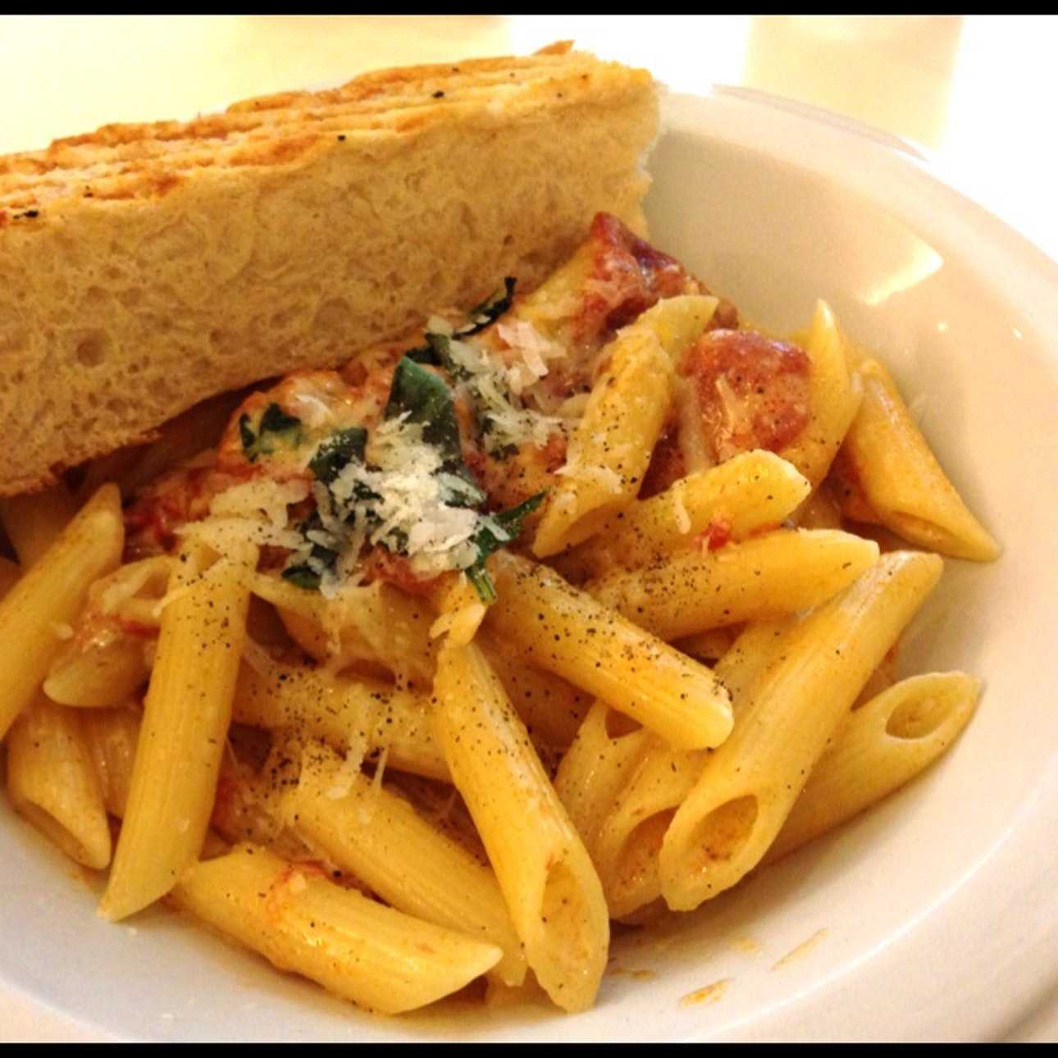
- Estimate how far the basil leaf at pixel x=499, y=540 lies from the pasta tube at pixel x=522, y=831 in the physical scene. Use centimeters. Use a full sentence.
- Measured in 3D, the distance from the pasta tube at pixel x=522, y=831 to the basil leaf at pixel x=499, y=540 is 4.2 centimeters.
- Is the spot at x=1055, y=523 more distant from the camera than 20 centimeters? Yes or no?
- Yes
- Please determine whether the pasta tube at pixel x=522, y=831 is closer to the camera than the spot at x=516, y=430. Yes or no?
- Yes
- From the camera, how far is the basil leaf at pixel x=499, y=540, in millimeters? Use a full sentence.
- Relative to the camera, the basil leaf at pixel x=499, y=540 sits at a depth of 238 millimeters.
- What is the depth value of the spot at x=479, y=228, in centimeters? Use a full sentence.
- The spot at x=479, y=228 is at a depth of 28.4 centimeters.
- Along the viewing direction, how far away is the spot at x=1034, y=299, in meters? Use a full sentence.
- The range from the camera to the spot at x=1034, y=299 is 0.262 meters.
